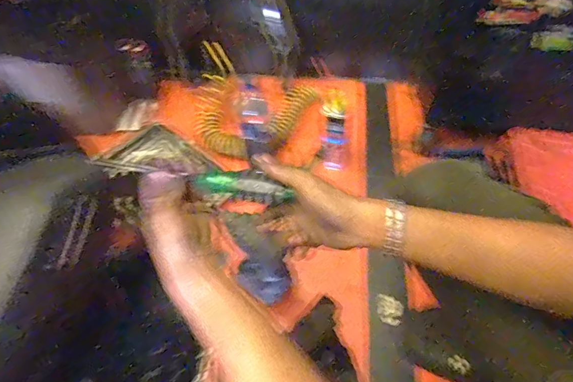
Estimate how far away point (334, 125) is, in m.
0.859
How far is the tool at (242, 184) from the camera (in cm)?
38.8
